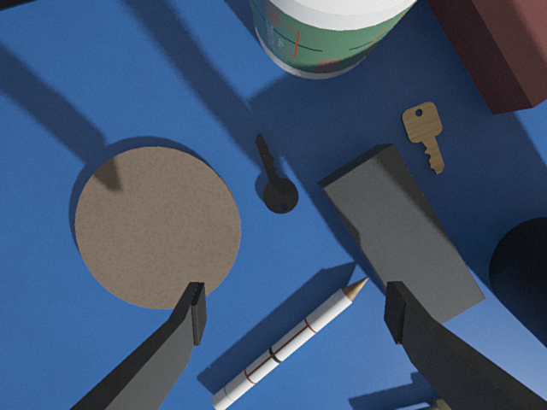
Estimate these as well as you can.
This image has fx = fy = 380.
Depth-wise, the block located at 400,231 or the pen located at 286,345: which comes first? block
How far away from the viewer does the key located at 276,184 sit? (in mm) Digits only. 205
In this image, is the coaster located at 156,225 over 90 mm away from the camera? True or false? true
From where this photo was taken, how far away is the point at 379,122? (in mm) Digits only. 203
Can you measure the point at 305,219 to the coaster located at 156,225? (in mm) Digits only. 83
